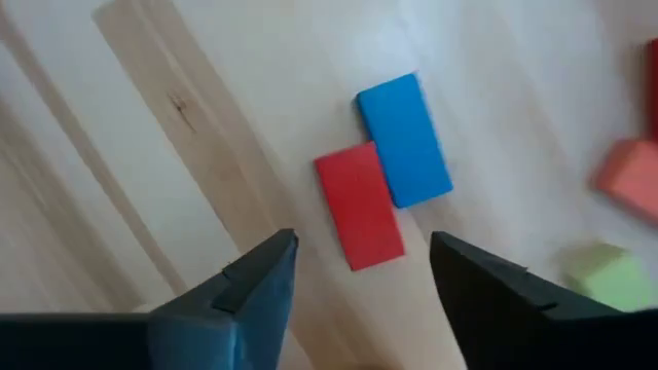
What's the range from the camera to the red bar at pixel column 358, row 206?
[A] 9.9 inches
[B] 6.6 inches
[C] 14.8 inches
B
Kindly provide the distance between the point at column 289, row 263 and the light green block at pixel column 609, row 276.
[A] 4.2 inches
[B] 7.5 inches
B
Find the real distance, not the image one, between the point at column 340, row 345 and the red bar at pixel column 358, row 206.
[A] 11.5 inches
[B] 3.4 inches
[C] 1.8 inches
[D] 6.2 inches
B
How far is the light green block at pixel column 609, row 276 from me, looking through this camera?
[A] 18.4 inches
[B] 7.2 inches
[C] 29.3 inches
[D] 11.5 inches
B
From where this photo was taken, how far away is the blue block at pixel column 404, row 139?
[A] 6.5 inches
[B] 11.3 inches
[C] 34.5 inches
[D] 19.8 inches
A
So how far away from us is the point at column 340, row 345 in this picture?
[A] 35.6 inches
[B] 16.4 inches
[C] 7.6 inches
C
Relative to the camera, is the point at column 399, row 167 nearer than the point at column 289, row 263?
[A] No
[B] Yes
A
How far away from the viewer does the point at column 43, row 69 sit?
[A] 6.5 inches
[B] 1.8 inches
[C] 12.4 inches
[D] 3.4 inches
A
